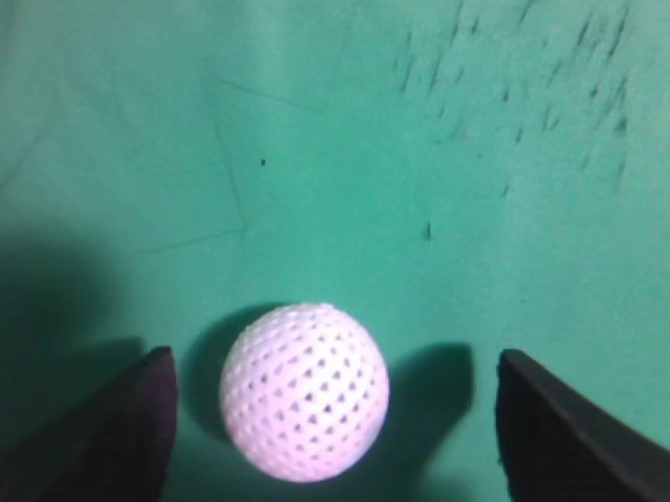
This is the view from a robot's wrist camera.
Operator: Point to the white dimpled ball.
Robot: (305, 392)
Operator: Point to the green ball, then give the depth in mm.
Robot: I can't see the green ball here.
Operator: Find the green table. Give the pixel, then the depth in mm.
Robot: (315, 137), 135 millimeters
